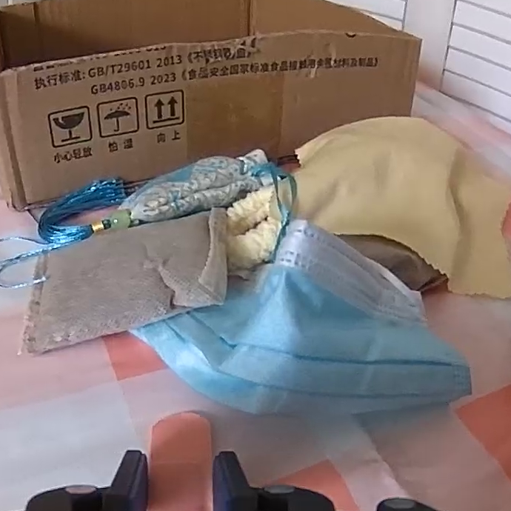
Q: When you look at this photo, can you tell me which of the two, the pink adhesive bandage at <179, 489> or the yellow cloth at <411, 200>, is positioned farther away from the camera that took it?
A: I'd go with the yellow cloth.
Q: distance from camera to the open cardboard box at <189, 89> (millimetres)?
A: Roughly 258 mm.
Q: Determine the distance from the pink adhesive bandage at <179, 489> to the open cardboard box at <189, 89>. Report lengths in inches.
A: That's roughly 7.8 in.
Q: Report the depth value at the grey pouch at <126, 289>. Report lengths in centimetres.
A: Depth: 20.7 cm.
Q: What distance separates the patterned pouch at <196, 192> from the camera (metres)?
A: About 0.237 m.
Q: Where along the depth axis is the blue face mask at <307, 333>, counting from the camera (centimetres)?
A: The camera is 15.2 cm from the blue face mask at <307, 333>.
